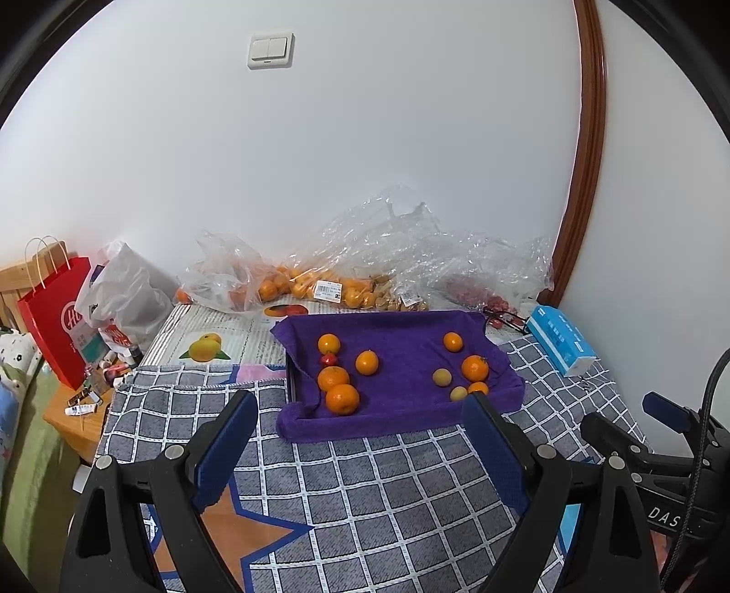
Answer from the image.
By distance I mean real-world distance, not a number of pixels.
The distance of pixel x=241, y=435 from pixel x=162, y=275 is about 0.680 meters.
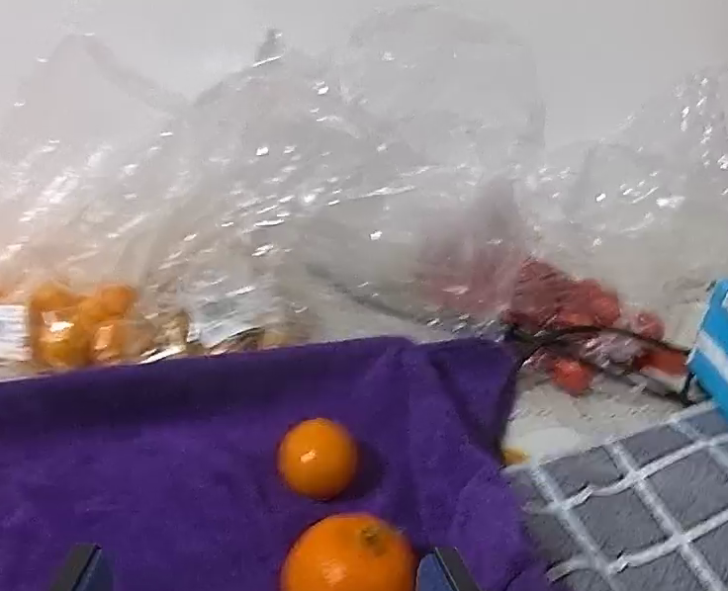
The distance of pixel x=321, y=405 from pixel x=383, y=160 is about 0.125 meters.
